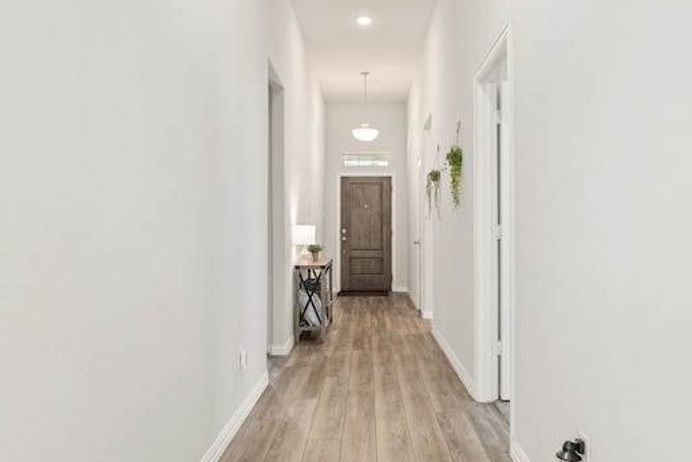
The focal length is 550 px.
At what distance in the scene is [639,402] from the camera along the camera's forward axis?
1.35 meters

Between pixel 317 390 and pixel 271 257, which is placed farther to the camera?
pixel 271 257

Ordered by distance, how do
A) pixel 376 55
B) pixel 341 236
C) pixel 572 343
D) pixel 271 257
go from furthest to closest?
pixel 341 236 → pixel 376 55 → pixel 271 257 → pixel 572 343

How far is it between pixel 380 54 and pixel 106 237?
5.81m

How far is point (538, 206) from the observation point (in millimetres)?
2192

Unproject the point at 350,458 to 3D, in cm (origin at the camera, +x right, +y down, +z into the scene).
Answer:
(2, 108, 256)

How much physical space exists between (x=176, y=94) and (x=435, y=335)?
3883mm

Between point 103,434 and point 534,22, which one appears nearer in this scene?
point 103,434

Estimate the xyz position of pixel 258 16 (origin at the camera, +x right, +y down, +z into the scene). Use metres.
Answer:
(-0.58, -1.45, 3.78)

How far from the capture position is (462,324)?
3933 millimetres

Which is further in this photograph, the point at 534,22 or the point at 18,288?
the point at 534,22

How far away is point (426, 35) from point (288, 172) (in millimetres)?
2412

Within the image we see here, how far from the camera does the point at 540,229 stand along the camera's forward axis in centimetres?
218

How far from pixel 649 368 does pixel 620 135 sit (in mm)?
622

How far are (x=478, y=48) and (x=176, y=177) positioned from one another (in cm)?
216

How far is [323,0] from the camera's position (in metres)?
5.33

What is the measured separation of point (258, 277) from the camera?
11.8 feet

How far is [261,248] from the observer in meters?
3.65

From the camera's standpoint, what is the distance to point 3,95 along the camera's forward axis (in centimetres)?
111

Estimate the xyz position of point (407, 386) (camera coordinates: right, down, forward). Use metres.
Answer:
(0.43, 1.09, 3.77)

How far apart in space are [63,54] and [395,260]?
8.20 m

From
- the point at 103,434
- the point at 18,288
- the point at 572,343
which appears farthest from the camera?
the point at 572,343

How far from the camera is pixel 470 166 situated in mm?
3619
